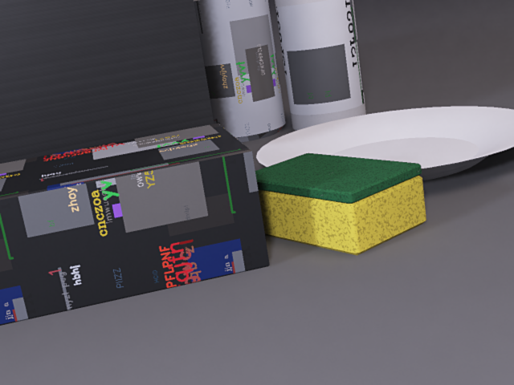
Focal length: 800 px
Query: Tell me whether the spot at [436, 114] is closer to the camera than the sponge at [340, 200]. (yes/no)
Result: no
Query: What is the direct line distance between the sponge at [340, 200] and the plate at [405, 138]?
Result: Just about 9.4 inches.
Query: How much extra distance from the camera does the plate at [405, 138] have compared with the spot at [124, 240]?
Result: The gap is 9.2 inches.
Query: 9 inches: is the spot at [10, 332] farther than that from the camera? (yes/no)
Result: yes
